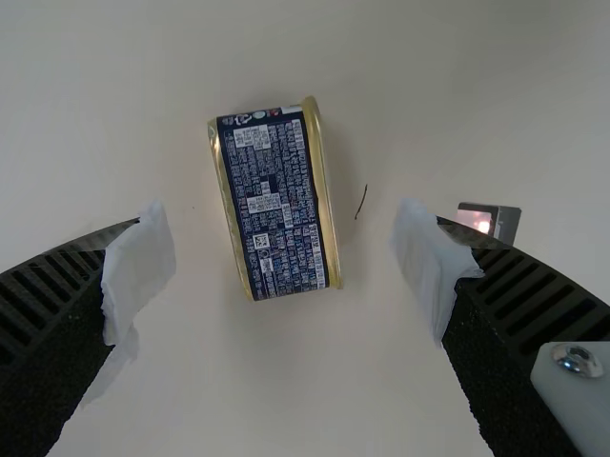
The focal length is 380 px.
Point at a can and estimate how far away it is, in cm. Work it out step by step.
Position in the image: (268, 151)
Endpoints: (261, 109), (289, 294)
Size in the image = √((289 − 261)² + (294 − 109)²) = 187 px
Actual size ≈ 9.1 cm
Distance from the camera = focal length × actual size ÷ size in the image = 380 × 9.1 ÷ 187 = 18.5 cm
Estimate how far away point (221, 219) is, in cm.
22.6
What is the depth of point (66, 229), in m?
0.209
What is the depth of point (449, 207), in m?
0.255
